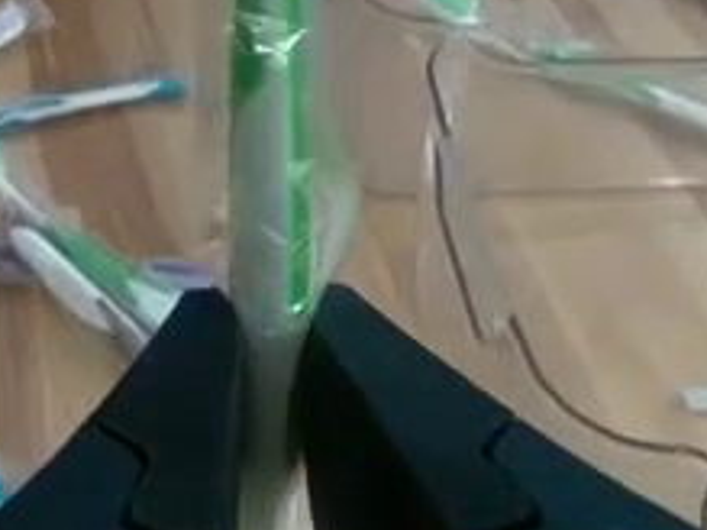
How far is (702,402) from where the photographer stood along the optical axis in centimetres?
42.0

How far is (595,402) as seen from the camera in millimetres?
413

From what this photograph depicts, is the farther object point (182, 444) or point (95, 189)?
point (95, 189)

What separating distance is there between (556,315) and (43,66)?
25.8 centimetres

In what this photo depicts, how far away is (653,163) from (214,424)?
1.474ft

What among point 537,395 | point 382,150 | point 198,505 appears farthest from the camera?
point 382,150

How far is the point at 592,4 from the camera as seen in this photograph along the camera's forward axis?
0.569 meters

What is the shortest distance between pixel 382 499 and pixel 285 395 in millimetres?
26

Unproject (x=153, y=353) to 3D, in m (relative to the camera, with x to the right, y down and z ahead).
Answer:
(-0.017, 0.007, 0.086)

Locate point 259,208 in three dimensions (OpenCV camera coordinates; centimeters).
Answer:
(-0.9, -0.5, 9.8)

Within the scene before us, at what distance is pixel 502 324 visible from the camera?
1.406 feet

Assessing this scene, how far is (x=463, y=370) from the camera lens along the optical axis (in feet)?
1.353

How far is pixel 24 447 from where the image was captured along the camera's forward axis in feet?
1.184

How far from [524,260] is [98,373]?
181mm

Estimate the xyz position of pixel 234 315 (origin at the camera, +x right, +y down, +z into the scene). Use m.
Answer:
(-0.011, 0.005, 0.097)

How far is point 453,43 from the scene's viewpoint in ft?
1.738

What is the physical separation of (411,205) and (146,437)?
15.46 inches

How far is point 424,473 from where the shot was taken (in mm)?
69

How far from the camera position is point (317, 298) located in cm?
10.1

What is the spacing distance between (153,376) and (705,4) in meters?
0.558

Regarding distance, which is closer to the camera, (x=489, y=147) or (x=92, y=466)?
(x=92, y=466)

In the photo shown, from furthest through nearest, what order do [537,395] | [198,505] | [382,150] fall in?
[382,150] → [537,395] → [198,505]

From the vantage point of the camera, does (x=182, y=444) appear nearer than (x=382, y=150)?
Yes
